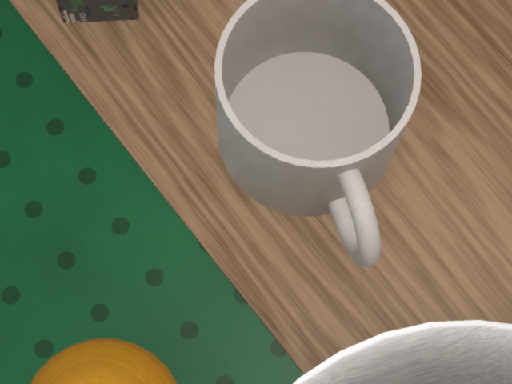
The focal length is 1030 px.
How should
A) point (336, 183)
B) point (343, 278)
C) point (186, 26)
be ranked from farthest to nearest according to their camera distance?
1. point (186, 26)
2. point (343, 278)
3. point (336, 183)

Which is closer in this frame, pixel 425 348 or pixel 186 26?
pixel 425 348

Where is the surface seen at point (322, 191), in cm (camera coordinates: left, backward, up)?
(-2.9, -45.1, 0.0)

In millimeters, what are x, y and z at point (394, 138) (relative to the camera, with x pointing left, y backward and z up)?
(-57, -423, 22)

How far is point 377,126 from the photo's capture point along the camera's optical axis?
1.641ft

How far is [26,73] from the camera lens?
0.511 meters

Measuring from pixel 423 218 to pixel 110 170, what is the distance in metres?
0.152

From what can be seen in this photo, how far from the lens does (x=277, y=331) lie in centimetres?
47.5

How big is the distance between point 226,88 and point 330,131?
5.6cm

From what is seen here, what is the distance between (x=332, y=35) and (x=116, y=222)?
136mm

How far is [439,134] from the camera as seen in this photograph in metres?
0.504

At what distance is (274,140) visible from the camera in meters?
0.497

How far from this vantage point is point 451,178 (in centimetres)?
49.8

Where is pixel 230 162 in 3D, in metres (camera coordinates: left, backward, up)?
(0.012, -0.475, 0.014)

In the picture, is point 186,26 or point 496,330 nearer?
point 496,330

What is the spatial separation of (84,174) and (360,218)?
14.7 cm

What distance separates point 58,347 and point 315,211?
134mm

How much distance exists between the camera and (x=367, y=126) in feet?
1.640

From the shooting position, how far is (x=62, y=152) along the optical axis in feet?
1.640

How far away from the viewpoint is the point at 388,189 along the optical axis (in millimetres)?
495

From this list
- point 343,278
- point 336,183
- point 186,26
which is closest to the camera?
point 336,183

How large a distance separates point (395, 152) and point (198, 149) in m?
0.096

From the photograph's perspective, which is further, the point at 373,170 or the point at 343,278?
the point at 343,278
